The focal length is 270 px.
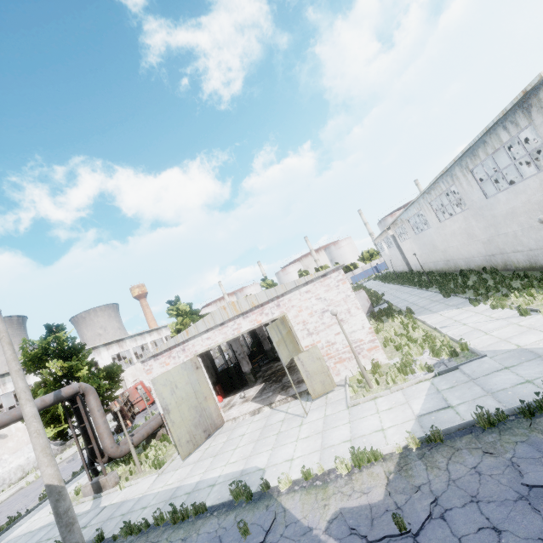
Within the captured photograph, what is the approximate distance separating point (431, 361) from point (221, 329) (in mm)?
9775

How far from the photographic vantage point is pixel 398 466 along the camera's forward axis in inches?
252

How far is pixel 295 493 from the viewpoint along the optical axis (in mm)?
7107

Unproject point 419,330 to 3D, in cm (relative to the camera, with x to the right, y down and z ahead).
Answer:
(769, 311, 1420)

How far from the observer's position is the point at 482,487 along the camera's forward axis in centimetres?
503

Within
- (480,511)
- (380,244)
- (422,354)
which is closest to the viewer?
(480,511)

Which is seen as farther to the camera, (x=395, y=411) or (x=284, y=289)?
(x=284, y=289)

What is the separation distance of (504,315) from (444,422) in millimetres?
7594

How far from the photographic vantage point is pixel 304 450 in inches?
347

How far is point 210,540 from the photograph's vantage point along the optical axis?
22.1 feet

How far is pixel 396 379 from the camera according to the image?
10206 millimetres

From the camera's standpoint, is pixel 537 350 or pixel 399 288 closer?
pixel 537 350

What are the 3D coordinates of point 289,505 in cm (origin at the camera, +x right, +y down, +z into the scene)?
(45, 585, 679)

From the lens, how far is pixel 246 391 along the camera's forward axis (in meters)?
18.6

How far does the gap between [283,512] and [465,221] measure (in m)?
21.9

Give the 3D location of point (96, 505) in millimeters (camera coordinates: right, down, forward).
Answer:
(-7799, 10431, 12108)

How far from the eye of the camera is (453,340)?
38.6ft

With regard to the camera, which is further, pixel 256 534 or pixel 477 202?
pixel 477 202

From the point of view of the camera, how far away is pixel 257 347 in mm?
29062

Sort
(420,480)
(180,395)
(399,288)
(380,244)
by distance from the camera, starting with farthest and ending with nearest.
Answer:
(380,244), (399,288), (180,395), (420,480)

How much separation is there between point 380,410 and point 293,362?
39.7ft

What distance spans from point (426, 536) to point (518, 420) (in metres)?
3.35

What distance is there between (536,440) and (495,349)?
485cm
